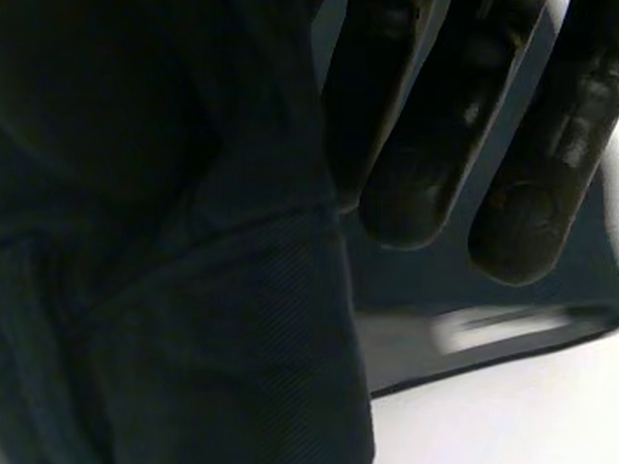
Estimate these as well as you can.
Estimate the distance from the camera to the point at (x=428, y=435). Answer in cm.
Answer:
Somewhere near 26.5 cm.
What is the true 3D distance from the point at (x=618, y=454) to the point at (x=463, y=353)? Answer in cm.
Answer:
The distance is about 11.5 cm.
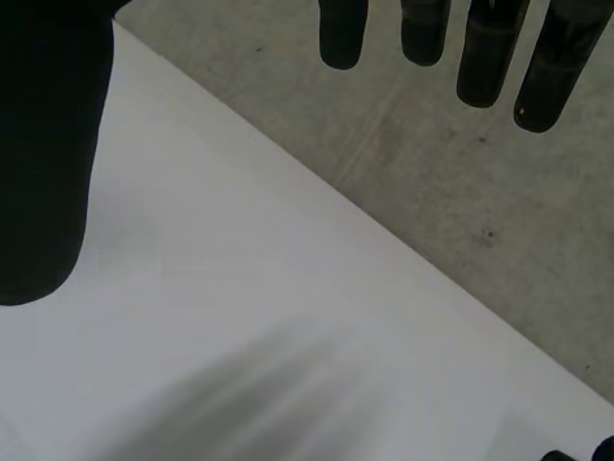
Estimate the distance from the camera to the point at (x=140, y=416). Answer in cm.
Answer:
Somewhere near 24.2 cm.
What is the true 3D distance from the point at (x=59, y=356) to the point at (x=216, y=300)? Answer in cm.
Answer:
The distance is about 11.8 cm.
